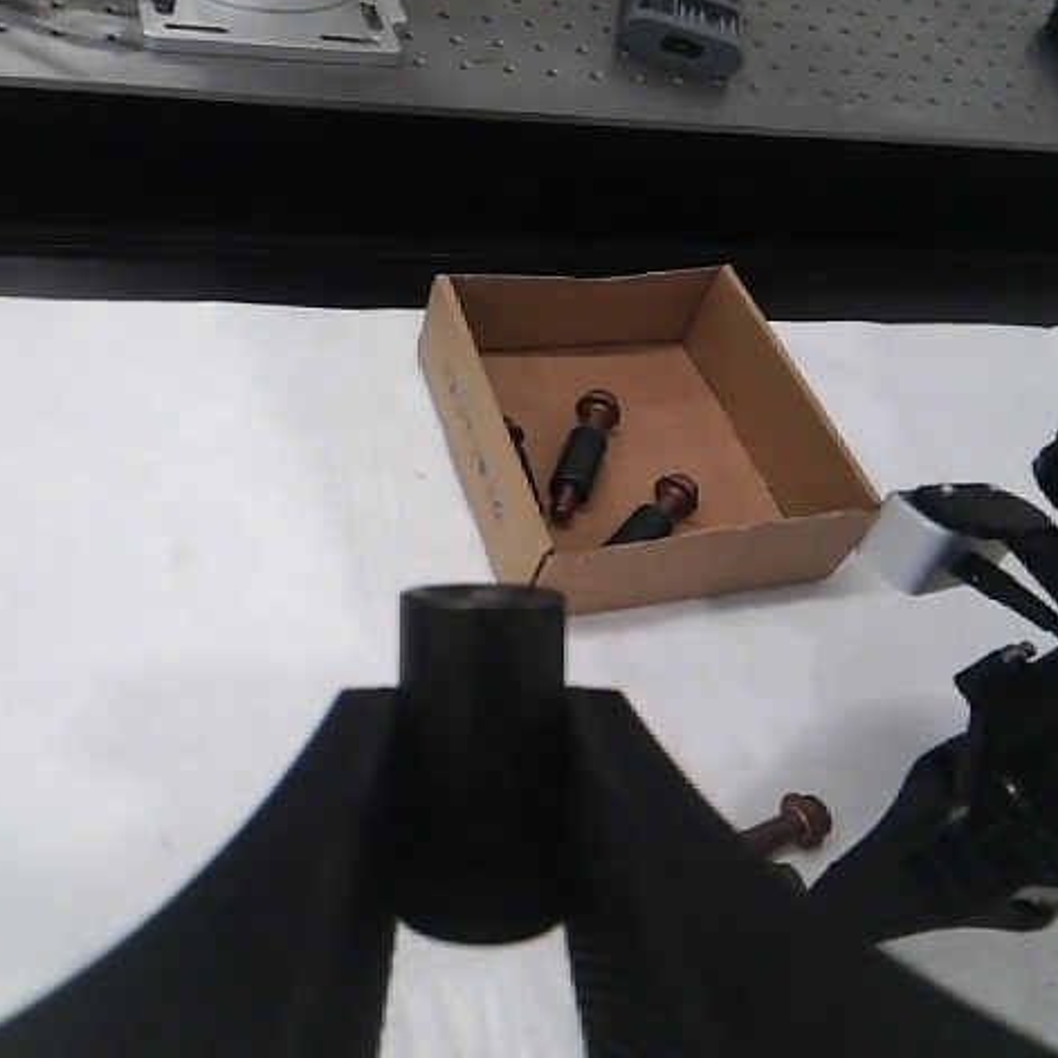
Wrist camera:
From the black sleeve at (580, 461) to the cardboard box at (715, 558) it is 7.1 cm.
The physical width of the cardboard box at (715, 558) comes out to 15.8 cm.
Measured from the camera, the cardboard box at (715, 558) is 42.9 cm away.
